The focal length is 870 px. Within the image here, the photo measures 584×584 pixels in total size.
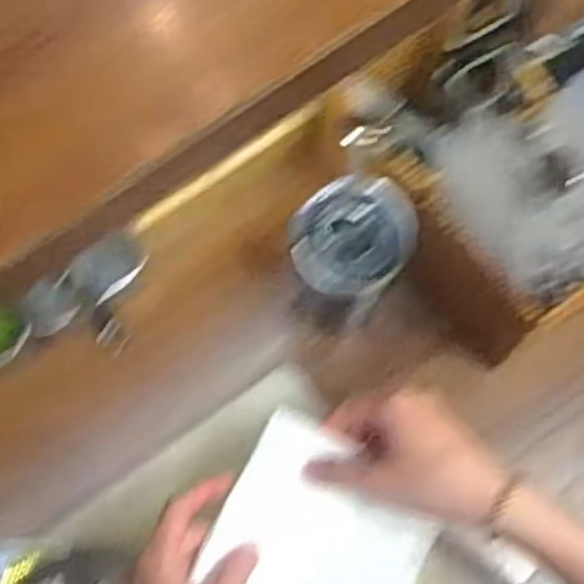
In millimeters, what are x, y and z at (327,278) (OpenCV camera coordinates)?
(24, -9, 596)

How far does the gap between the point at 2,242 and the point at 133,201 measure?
6.7 cm

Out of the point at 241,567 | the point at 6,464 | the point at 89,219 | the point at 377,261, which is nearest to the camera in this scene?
the point at 89,219

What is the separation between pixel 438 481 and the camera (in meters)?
0.493

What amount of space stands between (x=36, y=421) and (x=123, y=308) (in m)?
0.153

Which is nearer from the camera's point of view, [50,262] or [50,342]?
[50,262]

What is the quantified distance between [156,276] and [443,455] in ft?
1.049

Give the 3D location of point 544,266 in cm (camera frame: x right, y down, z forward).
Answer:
(16.5, -1.6, 57.0)

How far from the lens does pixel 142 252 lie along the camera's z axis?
70.4 centimetres

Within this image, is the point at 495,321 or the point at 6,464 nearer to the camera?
the point at 495,321

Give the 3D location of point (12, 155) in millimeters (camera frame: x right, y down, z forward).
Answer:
(-140, -68, 440)

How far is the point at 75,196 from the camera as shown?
45.7cm

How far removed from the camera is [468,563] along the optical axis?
26.30 inches

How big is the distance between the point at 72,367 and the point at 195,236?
151 millimetres

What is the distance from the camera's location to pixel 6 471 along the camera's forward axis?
0.811 metres

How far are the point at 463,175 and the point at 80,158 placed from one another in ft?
0.811

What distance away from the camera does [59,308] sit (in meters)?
0.682

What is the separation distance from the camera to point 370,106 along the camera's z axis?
2.184 ft

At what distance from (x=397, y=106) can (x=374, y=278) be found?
0.485ft

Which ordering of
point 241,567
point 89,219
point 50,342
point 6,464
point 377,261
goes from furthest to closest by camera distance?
point 6,464, point 50,342, point 377,261, point 241,567, point 89,219

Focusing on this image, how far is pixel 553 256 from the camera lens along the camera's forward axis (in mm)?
571

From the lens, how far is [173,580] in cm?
48.7

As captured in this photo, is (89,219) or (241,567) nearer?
(89,219)
